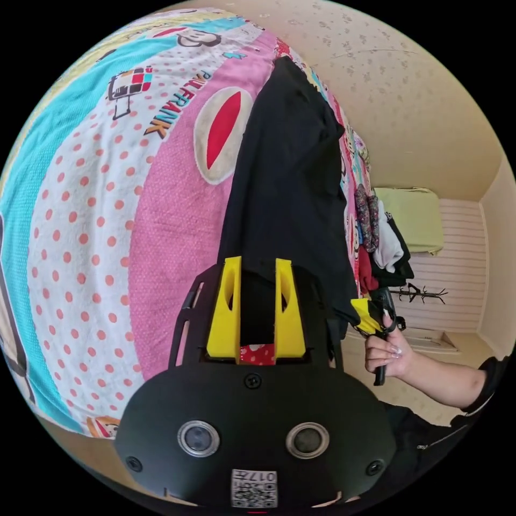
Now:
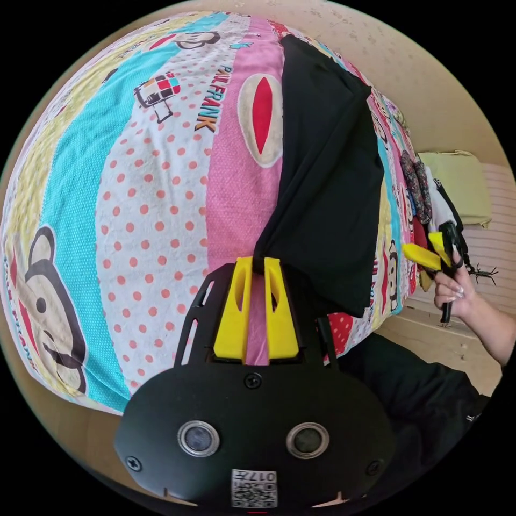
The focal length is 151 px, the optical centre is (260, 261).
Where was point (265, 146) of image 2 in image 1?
[215, 162]
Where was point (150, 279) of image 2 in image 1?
[69, 297]
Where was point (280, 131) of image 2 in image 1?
[236, 150]
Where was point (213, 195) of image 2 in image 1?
[144, 208]
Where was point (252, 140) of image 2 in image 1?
[202, 153]
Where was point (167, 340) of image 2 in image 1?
[89, 368]
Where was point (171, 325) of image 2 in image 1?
[92, 353]
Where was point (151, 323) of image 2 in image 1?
[73, 347]
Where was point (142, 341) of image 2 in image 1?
[66, 365]
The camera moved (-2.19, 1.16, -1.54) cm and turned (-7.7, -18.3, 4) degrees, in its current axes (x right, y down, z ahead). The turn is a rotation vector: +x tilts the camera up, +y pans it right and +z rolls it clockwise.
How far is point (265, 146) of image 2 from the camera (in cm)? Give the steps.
Match in image 1: (215, 162)
Lens distortion: too large to triangulate
Depth by eye ~ 16.9 cm
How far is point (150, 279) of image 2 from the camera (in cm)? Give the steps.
Match in image 1: (69, 297)
Lens distortion: too large to triangulate
Depth by eye ~ 12.3 cm
